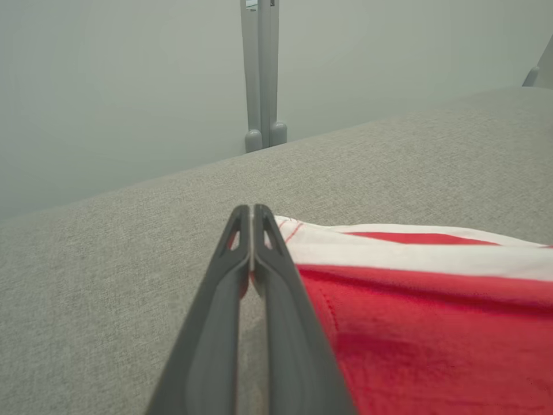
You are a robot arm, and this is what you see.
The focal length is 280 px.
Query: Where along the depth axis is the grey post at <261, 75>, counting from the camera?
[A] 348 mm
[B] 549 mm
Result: [B]
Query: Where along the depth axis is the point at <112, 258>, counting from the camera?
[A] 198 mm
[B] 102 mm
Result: [A]
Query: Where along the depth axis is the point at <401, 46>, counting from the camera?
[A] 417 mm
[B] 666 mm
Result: [B]
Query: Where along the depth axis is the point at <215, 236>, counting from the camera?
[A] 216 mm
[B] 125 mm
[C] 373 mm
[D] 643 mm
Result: [A]
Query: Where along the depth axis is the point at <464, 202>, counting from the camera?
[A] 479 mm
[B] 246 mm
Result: [B]
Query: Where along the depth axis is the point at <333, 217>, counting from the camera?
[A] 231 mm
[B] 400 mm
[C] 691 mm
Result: [A]
